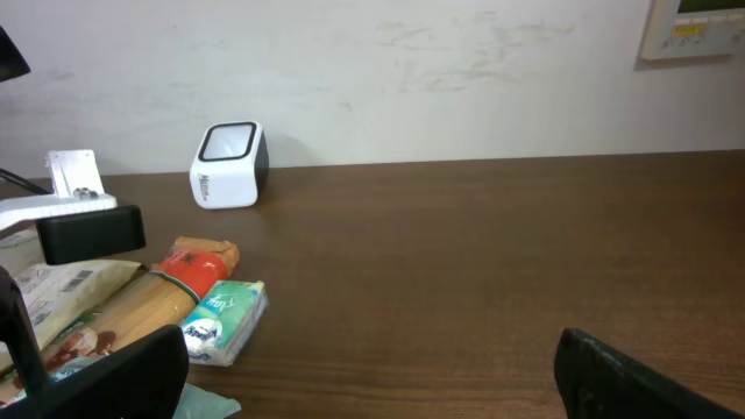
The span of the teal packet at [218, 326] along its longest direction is 75 millimetres.
